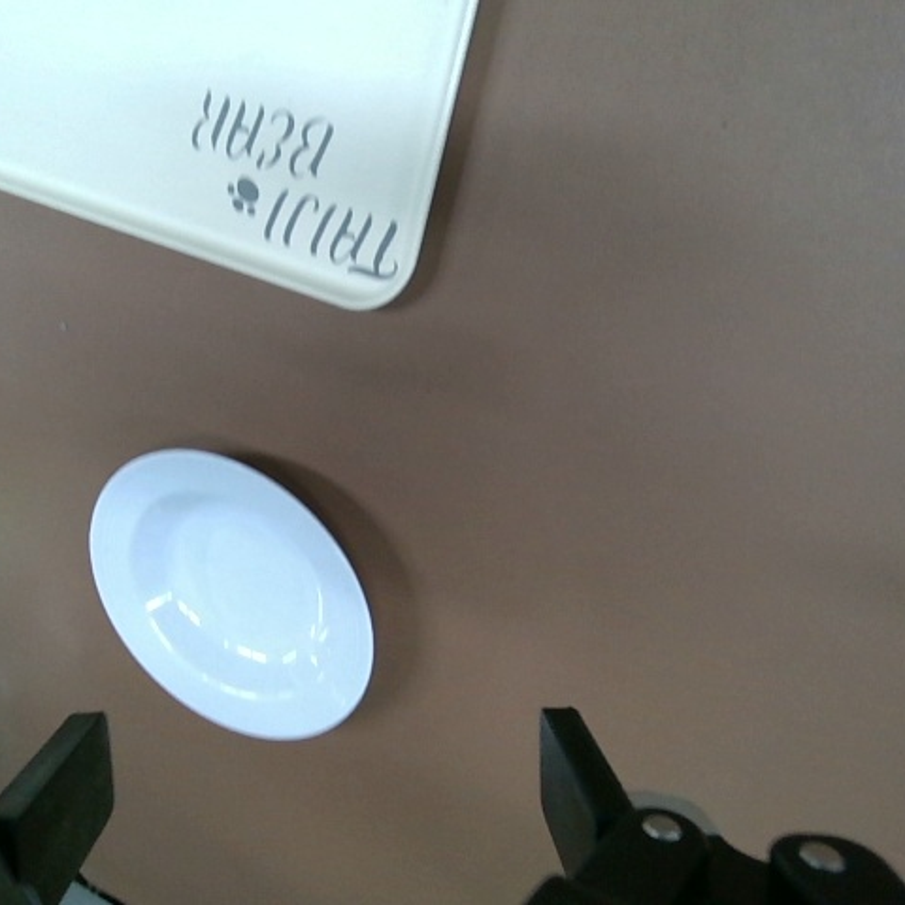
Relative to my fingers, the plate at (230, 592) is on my left.
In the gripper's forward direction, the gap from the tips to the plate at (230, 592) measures 33.8 centimeters.
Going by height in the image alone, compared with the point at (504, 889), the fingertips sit higher.
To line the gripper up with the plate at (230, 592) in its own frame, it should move 8.7 centimeters to the left and 7.5 centimeters down.
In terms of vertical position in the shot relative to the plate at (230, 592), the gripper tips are further down.
